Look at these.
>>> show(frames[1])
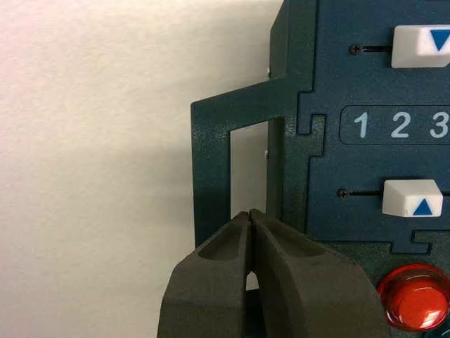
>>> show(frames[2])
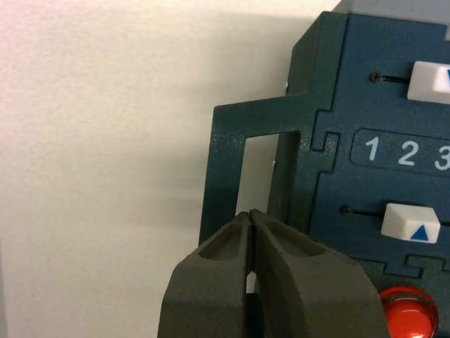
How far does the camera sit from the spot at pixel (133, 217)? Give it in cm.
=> Roughly 23.6 centimeters.
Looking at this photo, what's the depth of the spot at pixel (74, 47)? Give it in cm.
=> The camera is 21.4 centimeters from the spot at pixel (74, 47).
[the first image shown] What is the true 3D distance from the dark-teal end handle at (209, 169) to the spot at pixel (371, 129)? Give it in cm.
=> Estimated: 6.8 centimeters.
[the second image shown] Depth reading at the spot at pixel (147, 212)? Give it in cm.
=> 23.4 centimeters.
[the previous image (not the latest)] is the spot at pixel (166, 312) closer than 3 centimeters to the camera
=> No.
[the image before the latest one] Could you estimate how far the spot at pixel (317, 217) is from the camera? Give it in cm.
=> Somewhere near 13.0 centimeters.
